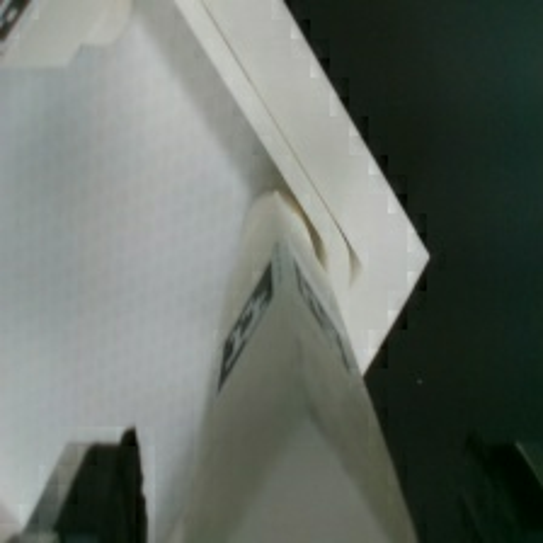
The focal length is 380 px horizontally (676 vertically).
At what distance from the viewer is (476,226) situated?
7.55 inches

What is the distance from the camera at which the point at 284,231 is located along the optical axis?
0.396 feet

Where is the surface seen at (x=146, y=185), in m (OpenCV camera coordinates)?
(-0.060, -0.021, 0.179)

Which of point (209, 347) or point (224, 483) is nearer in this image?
point (224, 483)

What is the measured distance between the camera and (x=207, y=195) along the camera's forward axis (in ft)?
0.594

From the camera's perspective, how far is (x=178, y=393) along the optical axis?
0.645 feet

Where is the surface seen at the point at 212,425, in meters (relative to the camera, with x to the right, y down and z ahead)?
(-0.014, 0.020, 0.087)

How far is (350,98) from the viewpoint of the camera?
7.04 inches

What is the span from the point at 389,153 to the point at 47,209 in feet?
0.529

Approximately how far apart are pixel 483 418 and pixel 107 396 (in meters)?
0.199

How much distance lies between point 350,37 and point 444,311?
0.303 feet

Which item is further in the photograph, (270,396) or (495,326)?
(495,326)

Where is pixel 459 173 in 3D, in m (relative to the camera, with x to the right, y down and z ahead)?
(0.090, -0.026, 0.187)

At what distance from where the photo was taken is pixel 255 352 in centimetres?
8.4

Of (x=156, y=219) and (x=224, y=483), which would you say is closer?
(x=224, y=483)

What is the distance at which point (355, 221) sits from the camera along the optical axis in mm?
160

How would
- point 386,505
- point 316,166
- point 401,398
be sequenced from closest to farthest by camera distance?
point 386,505
point 316,166
point 401,398

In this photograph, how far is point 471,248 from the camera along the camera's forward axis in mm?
193

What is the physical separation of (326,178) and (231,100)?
1.96 inches

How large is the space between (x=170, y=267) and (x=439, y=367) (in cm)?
14.2

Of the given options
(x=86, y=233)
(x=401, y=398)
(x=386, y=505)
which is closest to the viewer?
(x=386, y=505)

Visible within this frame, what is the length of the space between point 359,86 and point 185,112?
0.081m

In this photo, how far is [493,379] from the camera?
0.206 m
